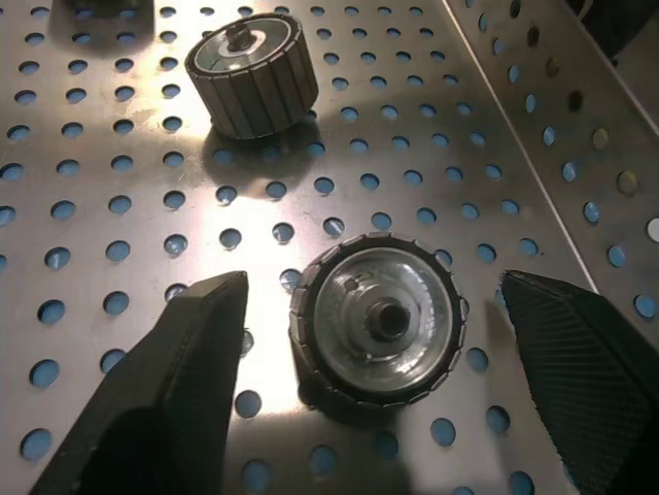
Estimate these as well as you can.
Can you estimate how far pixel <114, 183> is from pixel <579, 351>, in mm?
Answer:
Approximately 129 millimetres.
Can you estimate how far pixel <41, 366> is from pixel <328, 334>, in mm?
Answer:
Approximately 72 millimetres.
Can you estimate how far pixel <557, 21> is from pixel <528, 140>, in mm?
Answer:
Approximately 39 millimetres.
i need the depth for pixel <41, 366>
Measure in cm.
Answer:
About 9.9 centimetres from the camera.
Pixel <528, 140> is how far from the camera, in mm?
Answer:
Close to 144 millimetres.
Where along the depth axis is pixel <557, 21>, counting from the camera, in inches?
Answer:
I'd say 5.2 inches.
